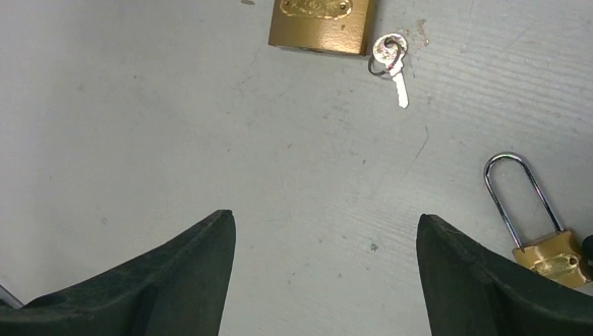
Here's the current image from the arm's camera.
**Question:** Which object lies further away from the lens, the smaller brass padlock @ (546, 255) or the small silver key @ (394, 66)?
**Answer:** the small silver key

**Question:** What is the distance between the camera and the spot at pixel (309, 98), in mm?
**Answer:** 284 mm

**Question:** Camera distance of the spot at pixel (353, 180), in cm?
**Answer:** 27.1 cm

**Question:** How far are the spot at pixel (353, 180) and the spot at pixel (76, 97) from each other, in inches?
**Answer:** 11.1 in

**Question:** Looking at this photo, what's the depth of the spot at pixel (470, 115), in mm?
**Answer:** 231 mm

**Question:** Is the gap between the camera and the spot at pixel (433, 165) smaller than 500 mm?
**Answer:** yes

